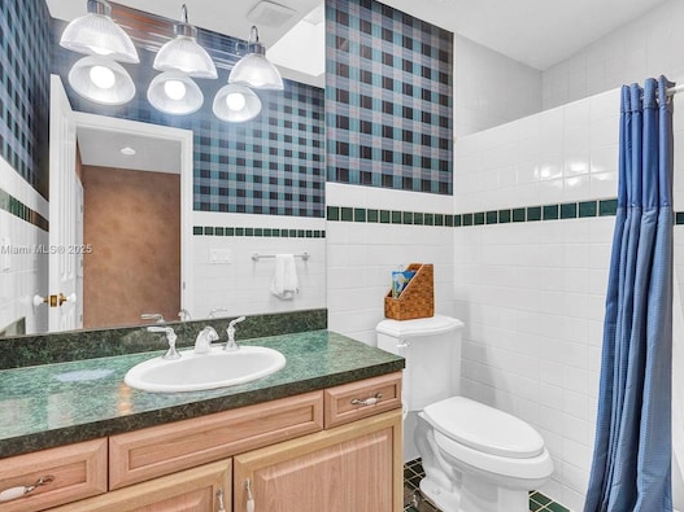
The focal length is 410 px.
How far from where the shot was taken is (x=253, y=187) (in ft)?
5.70

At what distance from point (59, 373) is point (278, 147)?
1147mm

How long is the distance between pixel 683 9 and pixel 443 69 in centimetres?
122

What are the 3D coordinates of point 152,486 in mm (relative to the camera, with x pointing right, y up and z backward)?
(-443, -540, -965)

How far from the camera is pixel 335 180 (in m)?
1.96

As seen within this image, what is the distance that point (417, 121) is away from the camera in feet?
7.35

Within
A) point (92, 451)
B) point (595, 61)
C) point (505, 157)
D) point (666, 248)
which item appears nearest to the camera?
point (92, 451)

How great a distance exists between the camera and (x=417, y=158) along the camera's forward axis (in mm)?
2245

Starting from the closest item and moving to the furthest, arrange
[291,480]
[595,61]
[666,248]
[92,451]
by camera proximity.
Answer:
[92,451] → [291,480] → [666,248] → [595,61]

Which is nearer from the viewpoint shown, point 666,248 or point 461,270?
point 666,248

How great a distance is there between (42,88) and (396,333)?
5.32 feet

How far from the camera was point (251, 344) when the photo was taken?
63.0 inches

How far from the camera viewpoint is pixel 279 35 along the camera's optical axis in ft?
5.78

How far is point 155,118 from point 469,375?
2.05 meters

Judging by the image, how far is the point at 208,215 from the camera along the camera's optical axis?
1631mm

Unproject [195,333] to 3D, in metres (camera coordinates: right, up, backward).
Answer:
(-0.56, -0.30, -1.56)

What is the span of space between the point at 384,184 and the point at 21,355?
163cm

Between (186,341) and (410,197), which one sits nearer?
(186,341)

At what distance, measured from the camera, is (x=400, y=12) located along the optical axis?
217 cm

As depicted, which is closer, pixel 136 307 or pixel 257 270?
pixel 136 307

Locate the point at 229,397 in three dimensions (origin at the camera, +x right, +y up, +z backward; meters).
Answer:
(-0.29, -0.36, -1.05)

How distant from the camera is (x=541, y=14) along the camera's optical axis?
2230 mm

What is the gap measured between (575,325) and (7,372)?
2.16 metres
